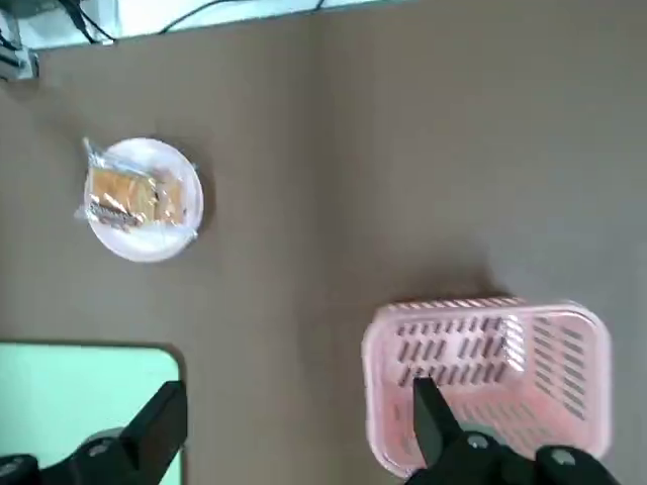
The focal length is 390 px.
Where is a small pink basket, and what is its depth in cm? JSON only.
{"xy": [520, 369], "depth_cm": 59.4}
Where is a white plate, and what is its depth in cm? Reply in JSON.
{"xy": [140, 247], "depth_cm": 60.8}
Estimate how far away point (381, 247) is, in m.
0.593
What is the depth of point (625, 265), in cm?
57.7
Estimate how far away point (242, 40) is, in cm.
58.1
